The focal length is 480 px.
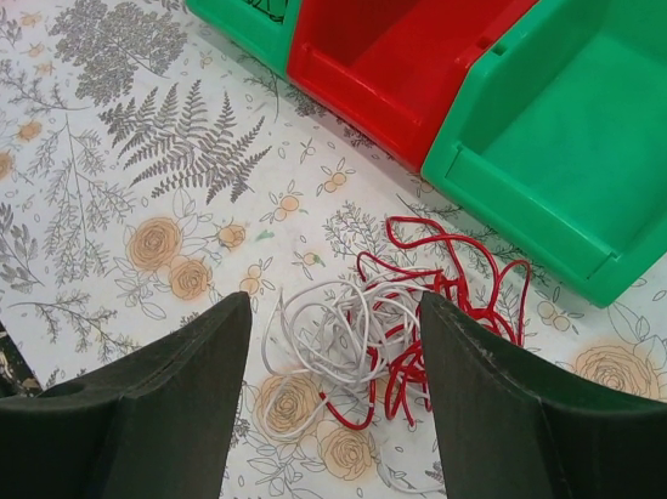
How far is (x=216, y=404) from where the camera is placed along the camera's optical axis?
109mm

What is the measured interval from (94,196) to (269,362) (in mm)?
191

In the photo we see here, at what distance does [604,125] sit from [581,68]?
4.6 cm

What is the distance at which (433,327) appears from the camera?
0.129m

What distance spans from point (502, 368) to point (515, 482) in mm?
21

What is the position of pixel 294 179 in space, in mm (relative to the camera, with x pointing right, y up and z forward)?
(-26, 48, 325)

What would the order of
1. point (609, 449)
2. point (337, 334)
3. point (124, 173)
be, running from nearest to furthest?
point (609, 449) → point (337, 334) → point (124, 173)

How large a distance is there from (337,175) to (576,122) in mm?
155

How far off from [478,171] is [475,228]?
4.5 cm

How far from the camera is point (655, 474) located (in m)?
0.044

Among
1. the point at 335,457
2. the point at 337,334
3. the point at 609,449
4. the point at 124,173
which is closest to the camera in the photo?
the point at 609,449

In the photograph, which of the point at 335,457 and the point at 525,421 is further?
the point at 335,457

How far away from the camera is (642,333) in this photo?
24.7 centimetres

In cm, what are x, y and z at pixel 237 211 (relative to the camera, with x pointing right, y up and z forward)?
(-6.5, 2.6, 32.5)

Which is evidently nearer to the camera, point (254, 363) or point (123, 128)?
point (254, 363)

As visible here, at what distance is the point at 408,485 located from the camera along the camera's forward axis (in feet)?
0.799

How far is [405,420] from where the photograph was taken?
0.837 ft

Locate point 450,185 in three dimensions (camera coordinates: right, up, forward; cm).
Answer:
(6.5, 3.6, 26.3)

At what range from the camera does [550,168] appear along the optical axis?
287 millimetres

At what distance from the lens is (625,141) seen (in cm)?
28.4

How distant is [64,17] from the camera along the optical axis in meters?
0.442

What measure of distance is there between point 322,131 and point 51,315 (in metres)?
0.224
